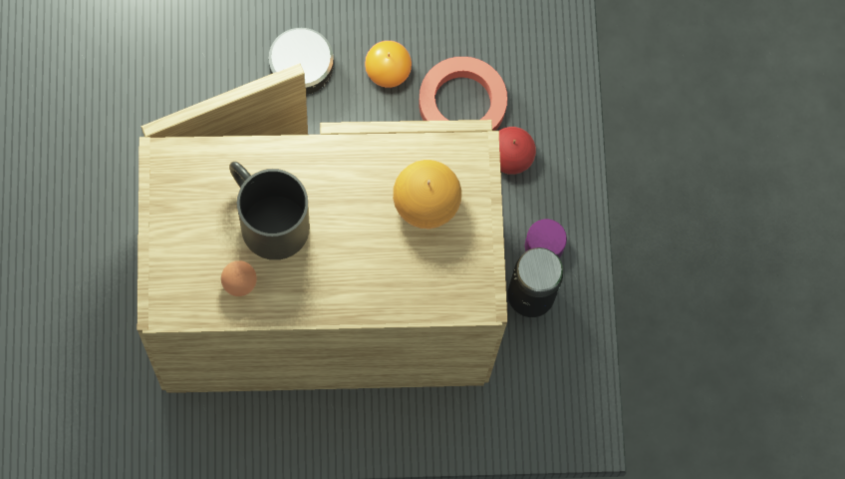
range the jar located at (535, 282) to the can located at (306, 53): 0.5 m
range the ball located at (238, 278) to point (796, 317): 1.5 m
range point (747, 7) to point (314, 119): 1.3 m
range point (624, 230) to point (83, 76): 1.2 m
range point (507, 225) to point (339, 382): 0.3 m
